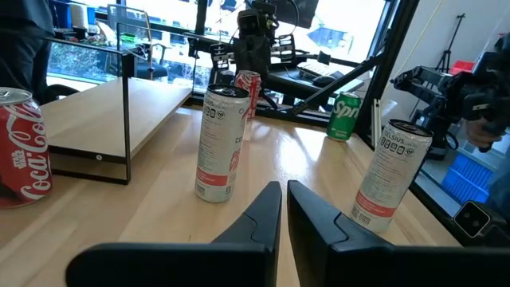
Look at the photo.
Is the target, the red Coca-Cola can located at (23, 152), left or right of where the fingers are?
left
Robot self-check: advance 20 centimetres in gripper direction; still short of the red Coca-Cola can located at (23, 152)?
No.
